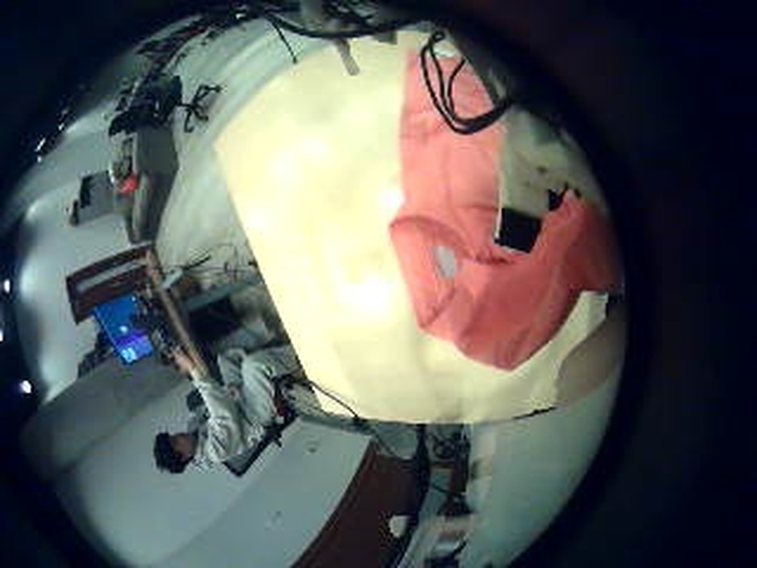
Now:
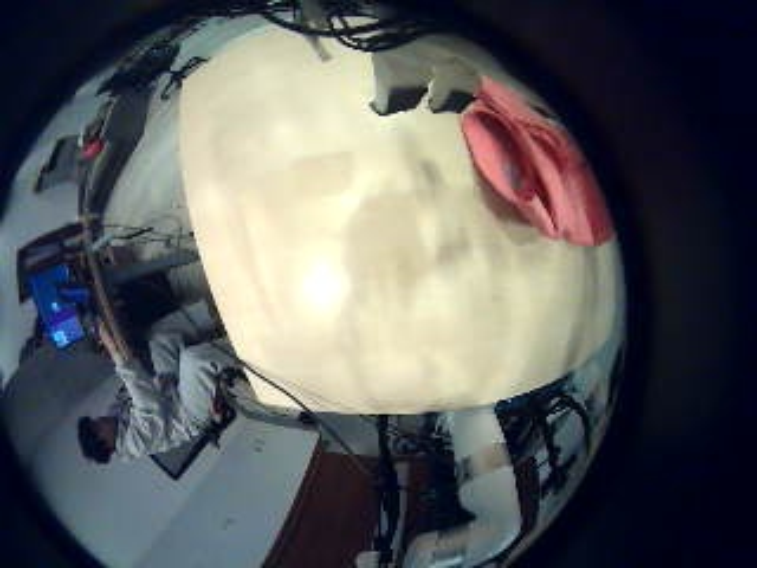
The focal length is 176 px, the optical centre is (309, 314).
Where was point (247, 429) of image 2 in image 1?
[303, 429]
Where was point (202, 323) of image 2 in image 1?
[259, 335]
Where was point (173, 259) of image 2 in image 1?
[234, 285]
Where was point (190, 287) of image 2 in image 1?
[250, 307]
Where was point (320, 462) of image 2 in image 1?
[371, 462]
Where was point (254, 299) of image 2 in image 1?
[321, 343]
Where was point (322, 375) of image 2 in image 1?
[371, 393]
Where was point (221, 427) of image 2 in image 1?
[282, 427]
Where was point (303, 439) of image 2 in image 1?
[356, 440]
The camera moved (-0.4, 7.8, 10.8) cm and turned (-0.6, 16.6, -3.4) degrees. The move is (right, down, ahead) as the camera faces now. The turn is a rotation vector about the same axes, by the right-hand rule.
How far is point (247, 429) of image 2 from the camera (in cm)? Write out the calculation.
Match in image 1: (303, 429)
Lens distortion: too large to triangulate
Depth by eye ≈ 156.5 cm
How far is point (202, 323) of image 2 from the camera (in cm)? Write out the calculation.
Match in image 1: (259, 335)
Lens distortion: too large to triangulate
Depth by eye ≈ 103.7 cm
